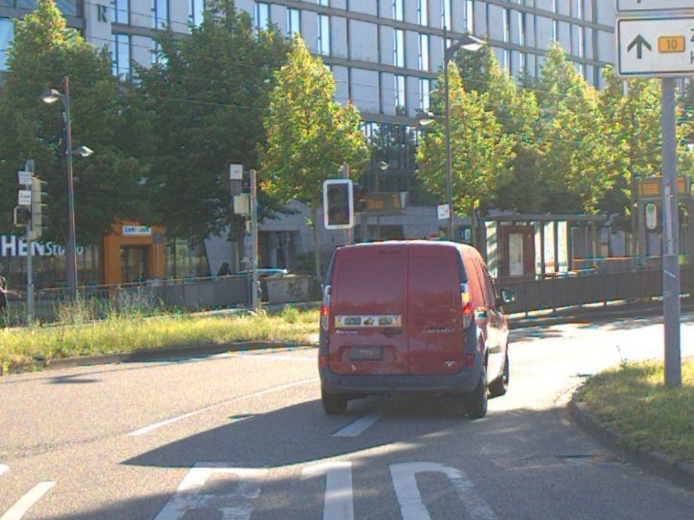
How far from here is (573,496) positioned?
32.6 feet

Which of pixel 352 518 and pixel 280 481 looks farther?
pixel 280 481

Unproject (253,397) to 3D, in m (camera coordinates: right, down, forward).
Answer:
(-1.11, 1.55, 17.42)

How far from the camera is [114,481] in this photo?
10922 mm

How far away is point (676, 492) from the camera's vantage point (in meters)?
10.1

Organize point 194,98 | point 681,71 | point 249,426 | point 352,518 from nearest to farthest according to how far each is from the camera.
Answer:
point 352,518, point 249,426, point 681,71, point 194,98

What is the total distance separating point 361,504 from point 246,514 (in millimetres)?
871

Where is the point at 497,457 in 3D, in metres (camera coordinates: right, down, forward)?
(1.25, 1.56, 12.19)

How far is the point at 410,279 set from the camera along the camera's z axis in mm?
14755

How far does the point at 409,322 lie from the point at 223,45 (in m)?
48.0

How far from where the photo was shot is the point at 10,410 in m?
15.9

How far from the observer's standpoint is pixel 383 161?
172ft

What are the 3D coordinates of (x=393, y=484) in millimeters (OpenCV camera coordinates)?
(329, 1542, 10610)

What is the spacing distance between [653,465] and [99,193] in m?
47.0

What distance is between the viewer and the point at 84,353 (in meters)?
22.7

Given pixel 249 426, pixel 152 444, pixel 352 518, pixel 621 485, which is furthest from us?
pixel 249 426

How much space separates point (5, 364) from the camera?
814 inches

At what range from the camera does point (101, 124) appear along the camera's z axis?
5421cm

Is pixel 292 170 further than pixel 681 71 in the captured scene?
Yes

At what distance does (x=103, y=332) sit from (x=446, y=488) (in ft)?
47.4

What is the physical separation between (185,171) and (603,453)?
4996 cm

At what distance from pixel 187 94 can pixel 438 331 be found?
47322mm

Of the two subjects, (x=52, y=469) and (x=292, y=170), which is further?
(x=292, y=170)
